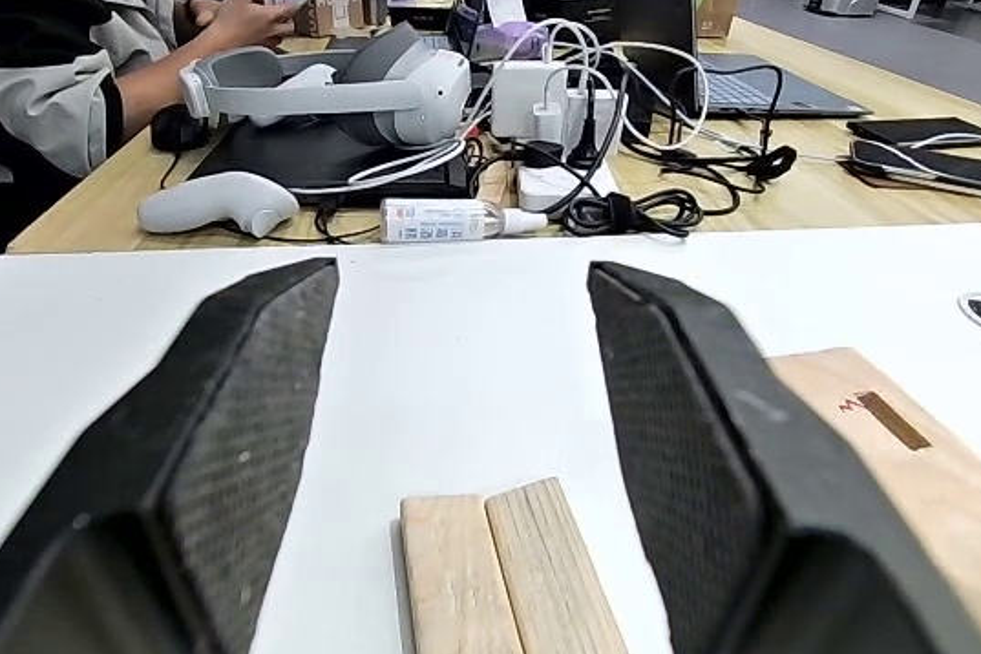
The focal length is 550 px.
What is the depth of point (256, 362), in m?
0.068
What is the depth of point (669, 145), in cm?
65.7
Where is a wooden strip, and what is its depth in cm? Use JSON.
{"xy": [570, 636], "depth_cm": 19.6}
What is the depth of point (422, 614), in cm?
20.3
